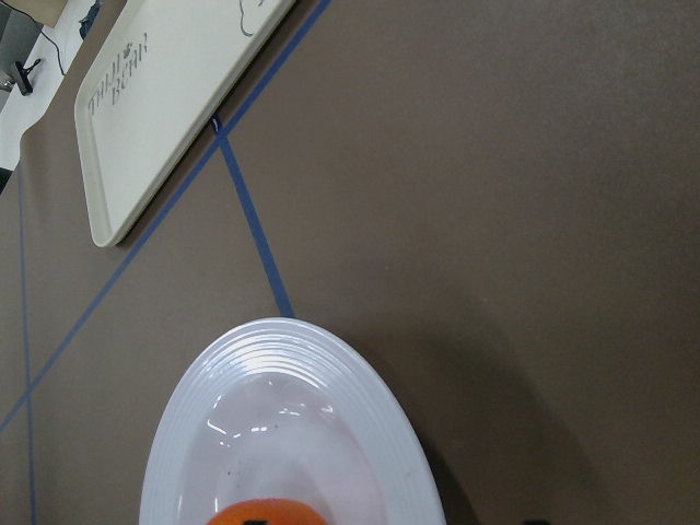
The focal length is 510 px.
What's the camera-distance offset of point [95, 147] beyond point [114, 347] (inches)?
The camera's distance to point [95, 147] is greater than its distance to point [114, 347] by 4.5 inches.

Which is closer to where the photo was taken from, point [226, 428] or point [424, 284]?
Out of point [226, 428] and point [424, 284], closest to the camera is point [424, 284].

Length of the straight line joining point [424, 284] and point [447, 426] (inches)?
Measured in 3D, the distance from point [424, 284] to point [447, 426] is 2.7 inches.

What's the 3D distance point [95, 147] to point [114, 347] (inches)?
The vector from point [95, 147] to point [114, 347] has a length of 9.8 inches.

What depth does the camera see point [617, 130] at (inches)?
The distance from the camera to point [617, 130] is 8.2 inches.

